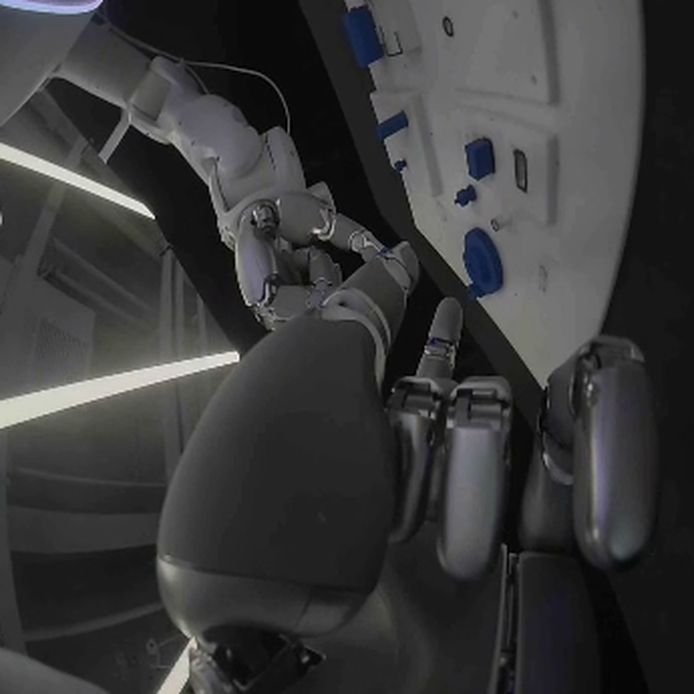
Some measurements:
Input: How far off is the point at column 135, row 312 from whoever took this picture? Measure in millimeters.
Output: 2413 mm
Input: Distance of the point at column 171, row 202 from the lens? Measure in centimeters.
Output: 124.9 cm
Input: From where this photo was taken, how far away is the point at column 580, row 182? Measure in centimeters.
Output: 10.8 cm
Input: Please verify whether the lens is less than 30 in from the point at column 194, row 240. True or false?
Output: False
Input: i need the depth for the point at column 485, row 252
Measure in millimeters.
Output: 245 mm
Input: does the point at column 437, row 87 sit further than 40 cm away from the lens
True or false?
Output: False
